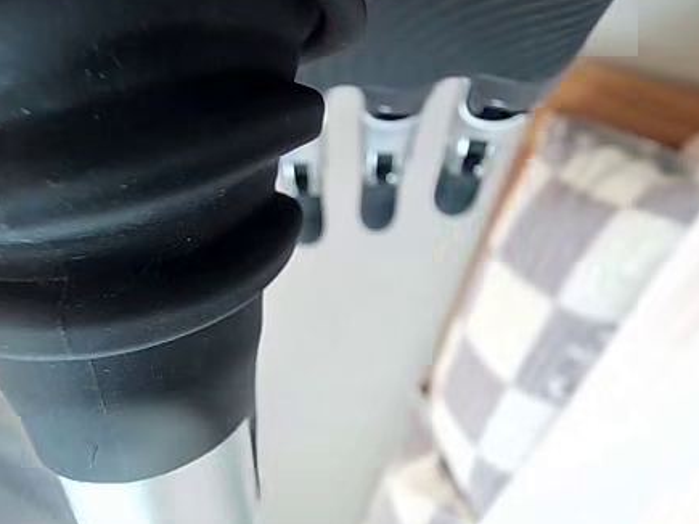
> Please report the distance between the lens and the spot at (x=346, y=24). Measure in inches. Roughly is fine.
Around 3 in.
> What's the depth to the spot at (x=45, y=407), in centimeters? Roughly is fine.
Around 6 cm.
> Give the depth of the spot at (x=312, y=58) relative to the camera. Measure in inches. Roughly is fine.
Around 3 in.
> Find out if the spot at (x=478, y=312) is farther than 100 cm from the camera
No.
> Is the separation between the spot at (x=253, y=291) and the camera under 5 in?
Yes.
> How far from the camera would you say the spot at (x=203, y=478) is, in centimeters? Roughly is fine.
Around 7 cm.
